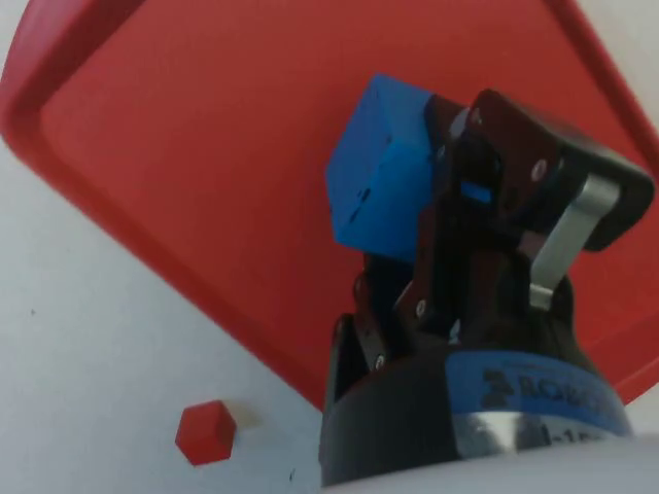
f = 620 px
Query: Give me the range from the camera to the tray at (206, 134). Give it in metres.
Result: Somewhere near 0.325 metres.
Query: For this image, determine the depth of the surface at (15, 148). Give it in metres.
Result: 0.324 metres from the camera.
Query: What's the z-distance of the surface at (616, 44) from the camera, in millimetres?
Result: Around 299 millimetres.
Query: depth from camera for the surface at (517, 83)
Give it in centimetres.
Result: About 30.9 centimetres from the camera.
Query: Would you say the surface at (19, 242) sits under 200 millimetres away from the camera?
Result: nope
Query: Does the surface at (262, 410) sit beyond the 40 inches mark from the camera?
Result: nope
